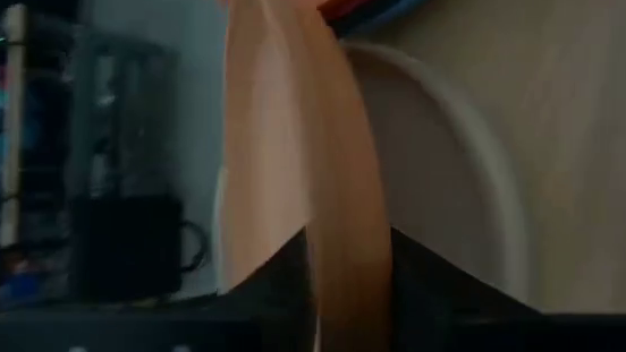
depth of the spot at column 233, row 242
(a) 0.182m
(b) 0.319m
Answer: a
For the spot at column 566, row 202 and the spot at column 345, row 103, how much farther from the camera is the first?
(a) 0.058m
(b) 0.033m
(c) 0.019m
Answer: a
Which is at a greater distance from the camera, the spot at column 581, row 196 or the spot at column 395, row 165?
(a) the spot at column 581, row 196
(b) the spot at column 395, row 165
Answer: b
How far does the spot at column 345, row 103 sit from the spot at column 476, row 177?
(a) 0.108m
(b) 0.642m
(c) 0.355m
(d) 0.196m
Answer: a
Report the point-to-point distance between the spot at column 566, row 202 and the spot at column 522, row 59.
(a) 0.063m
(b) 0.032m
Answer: a
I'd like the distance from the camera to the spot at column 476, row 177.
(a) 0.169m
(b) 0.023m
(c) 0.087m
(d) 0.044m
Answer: a
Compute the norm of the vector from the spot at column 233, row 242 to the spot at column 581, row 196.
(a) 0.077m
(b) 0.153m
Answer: b
